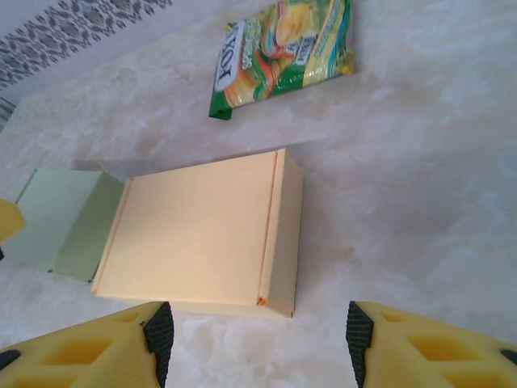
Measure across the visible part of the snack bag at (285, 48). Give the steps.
Physical span ≈ 13.8 cm
Opposite edges: (215, 75), (350, 24)
Apparent span = √((350 − 215)² + (75 − 24)²) = 144 px
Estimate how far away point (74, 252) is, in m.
0.292
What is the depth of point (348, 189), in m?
0.223
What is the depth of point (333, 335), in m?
0.186
